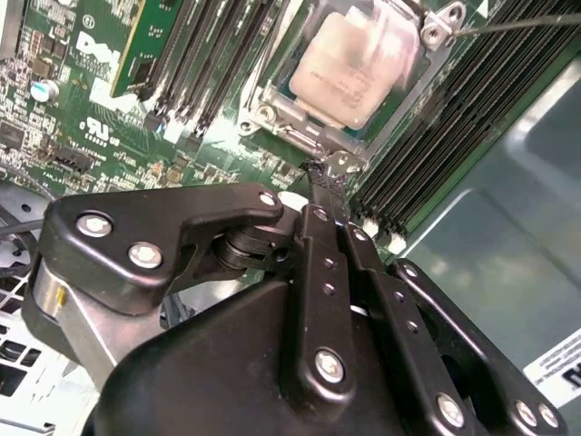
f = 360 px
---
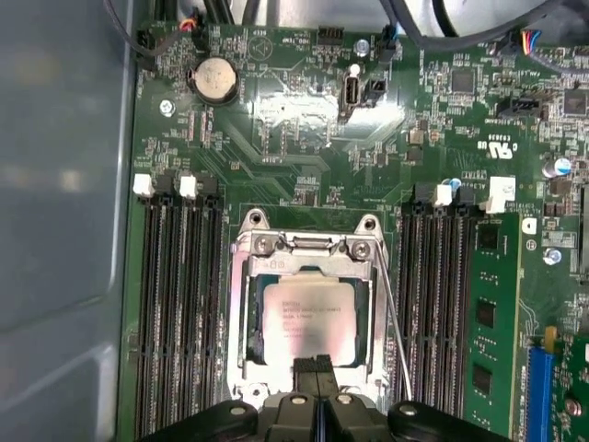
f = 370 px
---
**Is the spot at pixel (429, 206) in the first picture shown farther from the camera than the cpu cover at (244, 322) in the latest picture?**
yes

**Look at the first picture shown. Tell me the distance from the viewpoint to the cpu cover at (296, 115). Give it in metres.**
around 0.176 meters

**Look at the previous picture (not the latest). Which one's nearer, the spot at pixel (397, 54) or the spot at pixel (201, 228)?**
the spot at pixel (201, 228)

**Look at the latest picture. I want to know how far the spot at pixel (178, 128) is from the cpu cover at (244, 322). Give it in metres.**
around 0.100 meters

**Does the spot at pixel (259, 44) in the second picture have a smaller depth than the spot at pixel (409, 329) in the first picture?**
no

